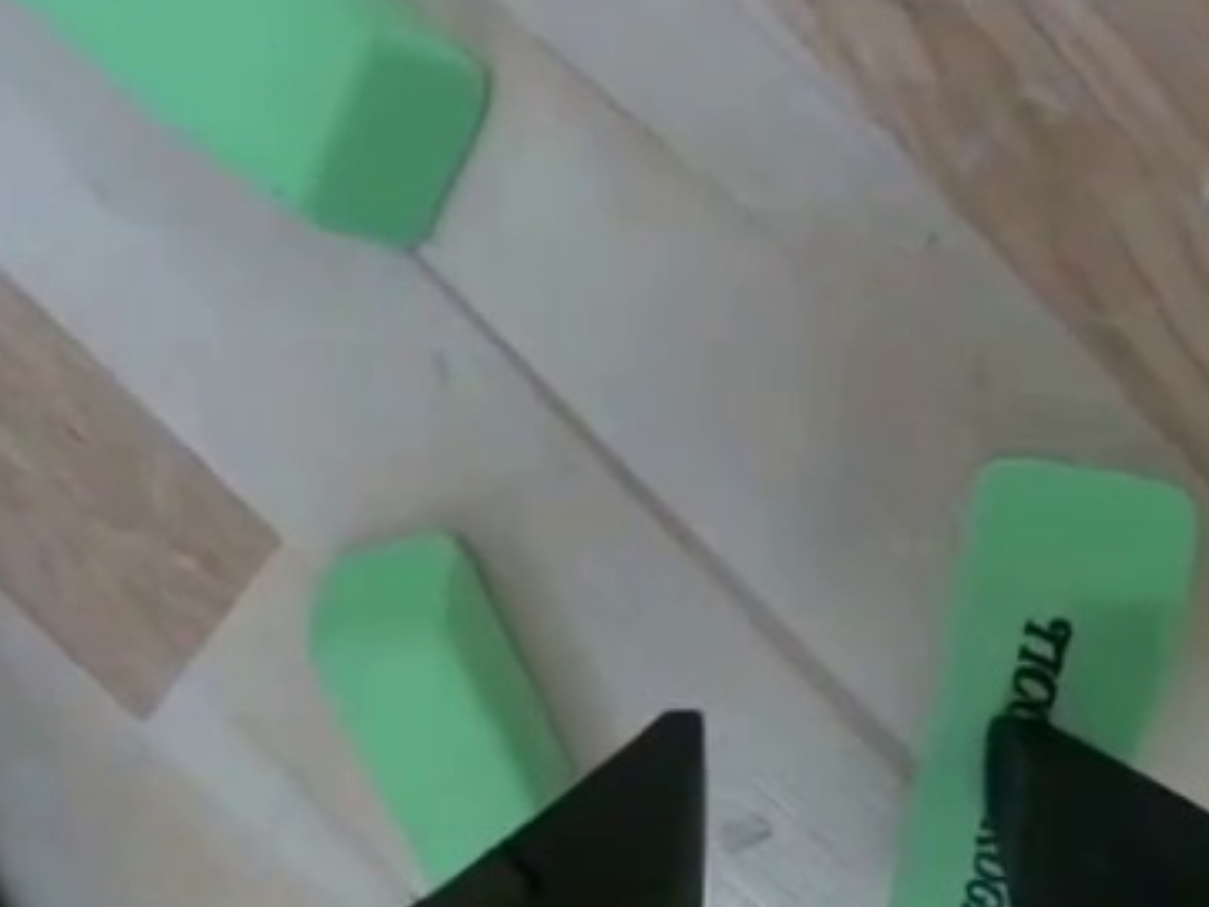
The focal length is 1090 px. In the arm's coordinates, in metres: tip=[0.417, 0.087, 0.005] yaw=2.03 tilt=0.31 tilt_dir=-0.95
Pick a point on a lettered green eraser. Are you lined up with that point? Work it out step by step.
Lettered green eraser: at (1086, 579)
Where the gripper would land: (880, 695)
Error right in the image ≈ 0.020 m
Error up in the image ≈ 0.020 m
Image right, in the arm's axes = (cos(yaw), sin(yaw)) = (cos(2.03), sin(2.03)) = (-0.443, 0.896)
Image up, in the arm's axes = (-sin(yaw), cos(yaw)) = (-0.896, -0.443)
Move = error right · image right + error up · image up = 0.020 · (-0.443, 0.896) + 0.020 · (-0.896, -0.443) = (-0.027, 0.009) m
Goal = tip + move = (0.417, 0.087) + (-0.027, 0.009) = (0.390, 0.096) m
Distance to move = √((-0.027)² + 0.009²) = 0.028 m
Lined up (within 0.02 m)? 0.028 ≥ 0.02, so no
